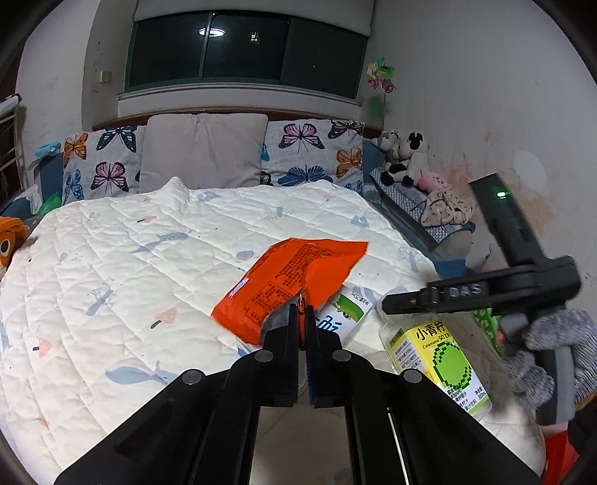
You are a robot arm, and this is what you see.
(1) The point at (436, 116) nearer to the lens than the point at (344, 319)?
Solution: No
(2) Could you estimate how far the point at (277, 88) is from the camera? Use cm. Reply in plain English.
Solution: Approximately 145.5 cm.
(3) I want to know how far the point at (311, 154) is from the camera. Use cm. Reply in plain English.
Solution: 102.1 cm or so.
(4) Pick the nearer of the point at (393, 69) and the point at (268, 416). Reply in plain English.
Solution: I'd say the point at (268, 416).
